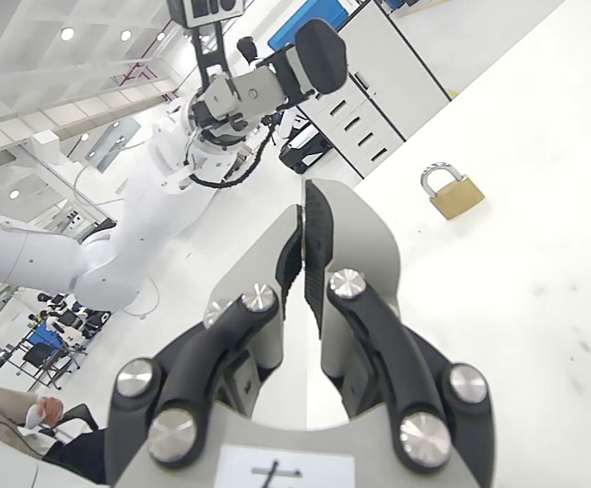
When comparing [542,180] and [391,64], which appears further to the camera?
[391,64]

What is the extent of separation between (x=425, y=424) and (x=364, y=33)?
6.462ft

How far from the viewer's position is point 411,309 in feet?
1.146

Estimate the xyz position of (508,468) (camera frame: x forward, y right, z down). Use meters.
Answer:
(0.206, 0.124, 0.130)

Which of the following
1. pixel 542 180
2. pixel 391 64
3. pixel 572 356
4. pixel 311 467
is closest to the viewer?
pixel 311 467

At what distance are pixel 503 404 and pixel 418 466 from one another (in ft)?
0.687

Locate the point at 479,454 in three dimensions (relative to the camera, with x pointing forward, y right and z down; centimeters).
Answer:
(7.3, 3.8, 4.3)

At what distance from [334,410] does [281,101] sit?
31.8 cm

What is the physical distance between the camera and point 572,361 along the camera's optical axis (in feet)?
0.697

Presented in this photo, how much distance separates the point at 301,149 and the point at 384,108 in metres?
1.574

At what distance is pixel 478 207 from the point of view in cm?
35.9

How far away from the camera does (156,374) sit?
8.5 cm

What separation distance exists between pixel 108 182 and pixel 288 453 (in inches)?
285.32

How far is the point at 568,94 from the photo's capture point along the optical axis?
352 millimetres

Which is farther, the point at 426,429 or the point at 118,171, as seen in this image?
the point at 118,171

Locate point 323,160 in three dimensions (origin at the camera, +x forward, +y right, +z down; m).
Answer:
(3.268, 0.307, -0.829)

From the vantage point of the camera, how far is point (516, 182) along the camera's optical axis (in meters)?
0.338

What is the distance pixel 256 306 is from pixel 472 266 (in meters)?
0.285

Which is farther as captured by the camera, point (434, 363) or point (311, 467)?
point (434, 363)

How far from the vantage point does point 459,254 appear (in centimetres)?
34.2

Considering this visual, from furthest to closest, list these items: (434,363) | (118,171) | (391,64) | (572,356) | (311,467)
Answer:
(118,171) → (391,64) → (572,356) → (434,363) → (311,467)

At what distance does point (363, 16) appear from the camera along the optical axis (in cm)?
161.4

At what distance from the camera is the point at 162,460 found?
6.7 cm
